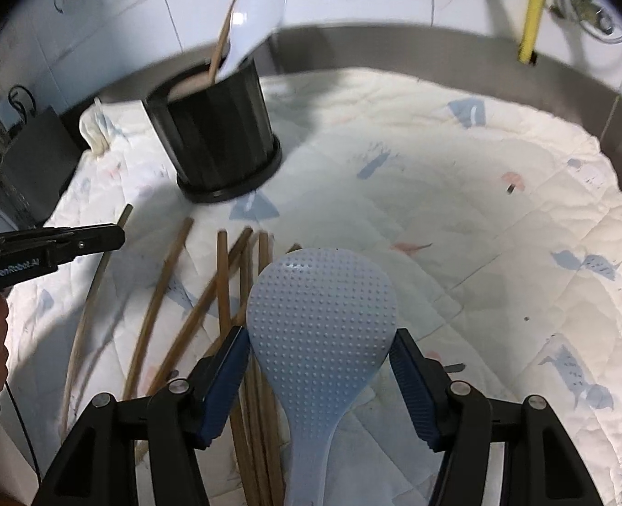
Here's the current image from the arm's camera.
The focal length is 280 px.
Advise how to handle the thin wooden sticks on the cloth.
Grip them gently near the middle and lift them slowly so they don't roll or snap.
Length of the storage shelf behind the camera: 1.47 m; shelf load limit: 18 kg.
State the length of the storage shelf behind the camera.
1.47 m
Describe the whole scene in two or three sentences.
A pale paddle with a dimpled surface is in the foreground between two black gripper jaws, with several thin wooden sticks beside and behind it. A black cup holding utensils stands on a white quilted cloth printed with faded animal shapes. Part of another black gripper comes in from the left, and white tiles are visible at the back.
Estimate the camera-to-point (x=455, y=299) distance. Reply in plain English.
That's 16.4cm.
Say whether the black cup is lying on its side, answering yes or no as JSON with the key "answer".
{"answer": "no"}
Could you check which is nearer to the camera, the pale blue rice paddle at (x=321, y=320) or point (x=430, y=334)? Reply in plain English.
The pale blue rice paddle at (x=321, y=320).
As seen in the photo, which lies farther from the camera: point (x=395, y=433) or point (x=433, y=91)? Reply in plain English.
Point (x=433, y=91) lies farther out.
